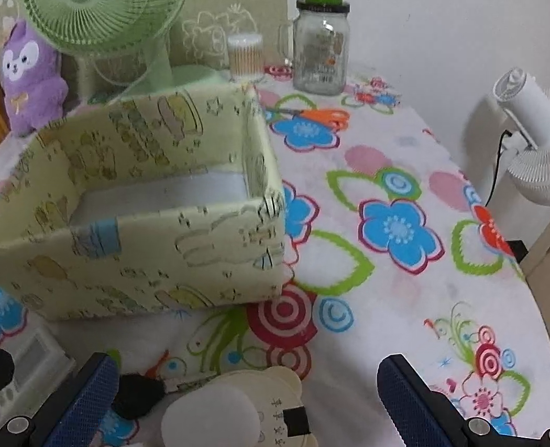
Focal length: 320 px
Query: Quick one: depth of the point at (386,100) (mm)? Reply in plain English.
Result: The depth is 447 mm.
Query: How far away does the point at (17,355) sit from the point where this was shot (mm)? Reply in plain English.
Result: The point at (17,355) sits about 170 mm away.
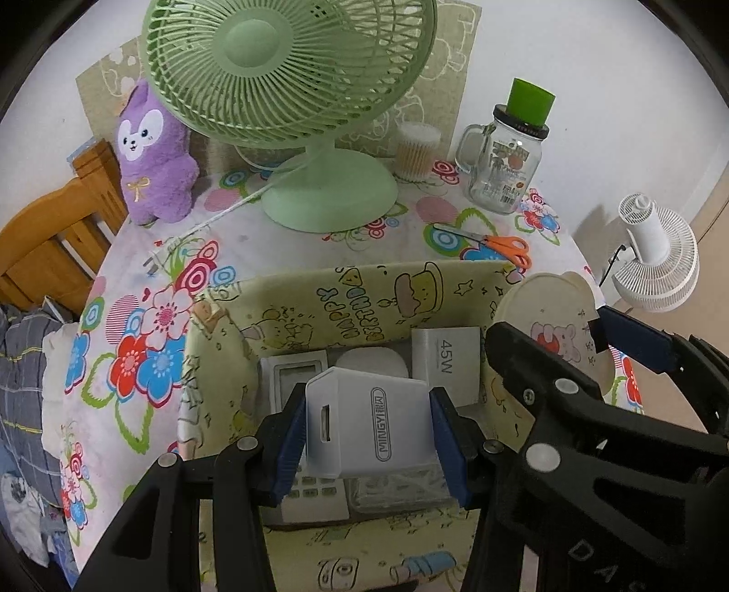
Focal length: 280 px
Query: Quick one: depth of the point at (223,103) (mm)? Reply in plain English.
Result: The depth is 131 mm.
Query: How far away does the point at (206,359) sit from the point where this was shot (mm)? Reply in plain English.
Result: The point at (206,359) sits about 131 mm away.
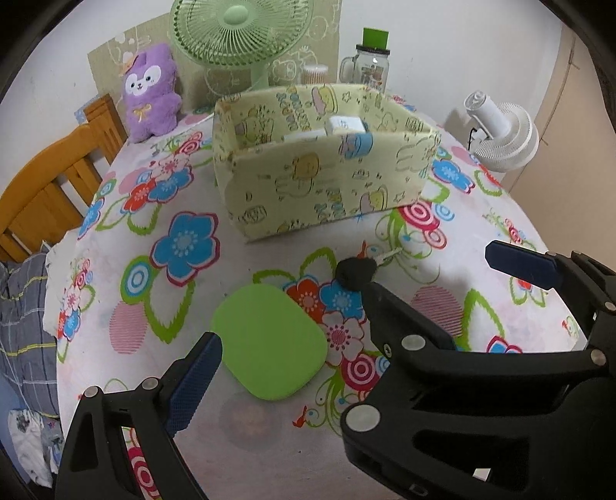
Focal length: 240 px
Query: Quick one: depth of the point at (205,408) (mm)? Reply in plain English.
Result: The depth is 147 mm.
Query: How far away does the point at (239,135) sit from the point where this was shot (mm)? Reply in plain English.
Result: The point at (239,135) sits about 252 mm away.
